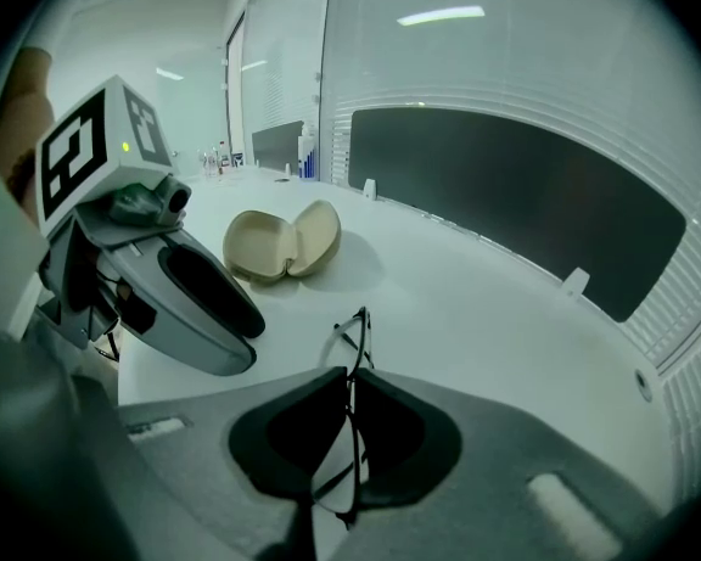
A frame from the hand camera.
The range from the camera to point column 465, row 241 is 34cm.
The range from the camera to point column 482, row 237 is 34cm.
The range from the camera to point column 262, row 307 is 19cm.
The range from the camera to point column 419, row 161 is 37cm.
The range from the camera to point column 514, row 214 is 27cm.
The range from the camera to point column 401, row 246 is 30cm.
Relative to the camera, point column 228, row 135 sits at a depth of 170cm.
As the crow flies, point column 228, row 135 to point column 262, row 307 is 280cm.
